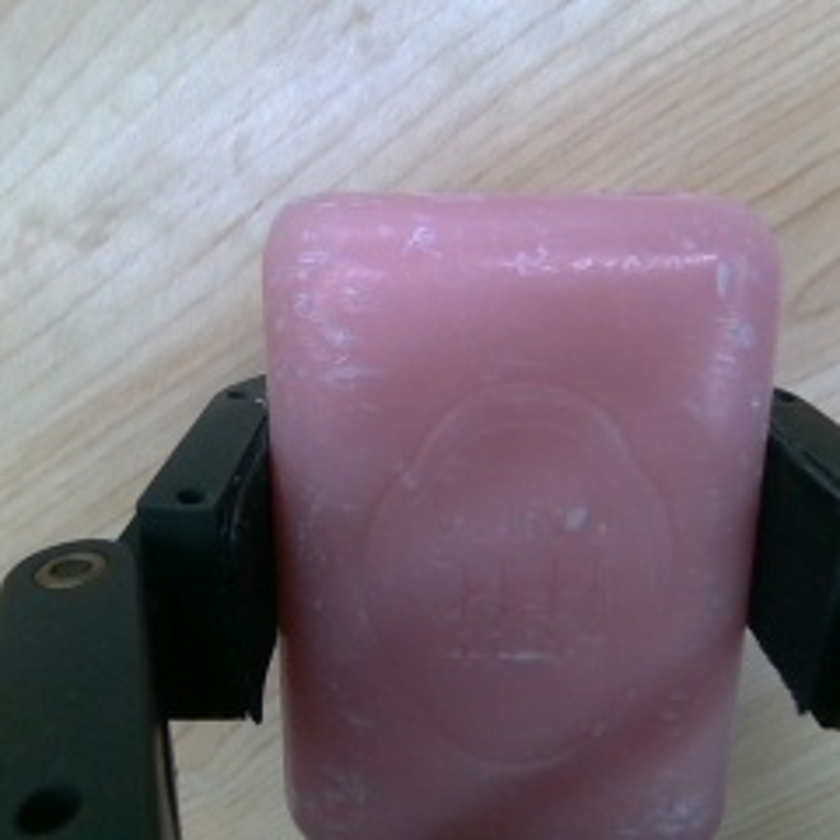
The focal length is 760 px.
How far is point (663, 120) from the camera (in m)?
0.11
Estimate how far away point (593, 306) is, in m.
0.07
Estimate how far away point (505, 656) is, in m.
0.08
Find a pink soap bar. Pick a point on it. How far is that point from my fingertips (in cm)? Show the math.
Where the fingertips would meet: pixel (491, 433), depth ~ 11.2 cm
Pink soap bar: pixel (523, 341), depth ~ 7.2 cm
Forward = object depth - fingertip depth = 7.2 - 11.2 = -4.0 cm
Right of the fingertips ~ 0.0 cm
Down from the fingertips ~ -0.9 cm
Distance = sqrt(forward**2 + right**2 + down**2) = sqrt((-4.0)**2 + 0.0**2 + (-0.9)**2) = 4.1 cm
